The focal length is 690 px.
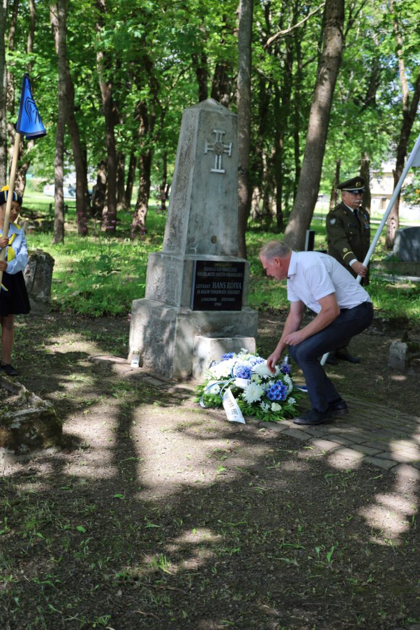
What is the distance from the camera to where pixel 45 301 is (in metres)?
10.2

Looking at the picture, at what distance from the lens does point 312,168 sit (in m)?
12.5

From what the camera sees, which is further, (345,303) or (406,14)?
(406,14)

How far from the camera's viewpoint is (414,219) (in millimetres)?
65688

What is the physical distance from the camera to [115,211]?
68.9ft

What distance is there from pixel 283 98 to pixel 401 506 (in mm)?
23163

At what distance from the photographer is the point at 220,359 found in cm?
679

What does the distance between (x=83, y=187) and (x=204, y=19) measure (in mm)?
6314

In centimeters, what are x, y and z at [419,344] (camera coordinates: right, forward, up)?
(253, 830, -36)

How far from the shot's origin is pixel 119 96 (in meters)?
22.0

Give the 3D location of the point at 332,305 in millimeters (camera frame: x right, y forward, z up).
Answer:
(939, 5285, 73)

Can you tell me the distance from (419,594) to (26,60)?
19.3 meters

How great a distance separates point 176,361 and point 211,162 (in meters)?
2.04

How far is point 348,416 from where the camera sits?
19.7ft

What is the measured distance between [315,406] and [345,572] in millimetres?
2298

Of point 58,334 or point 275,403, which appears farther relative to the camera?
point 58,334

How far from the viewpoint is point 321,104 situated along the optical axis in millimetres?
12320

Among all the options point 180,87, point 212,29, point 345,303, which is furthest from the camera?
point 180,87

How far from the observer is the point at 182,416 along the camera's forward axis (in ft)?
18.9

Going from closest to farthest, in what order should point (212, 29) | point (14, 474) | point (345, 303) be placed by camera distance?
1. point (14, 474)
2. point (345, 303)
3. point (212, 29)

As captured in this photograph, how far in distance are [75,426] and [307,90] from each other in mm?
27536

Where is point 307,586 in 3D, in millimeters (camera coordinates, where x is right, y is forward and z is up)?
(473, 3330, -1313)

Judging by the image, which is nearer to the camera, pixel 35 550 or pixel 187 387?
pixel 35 550
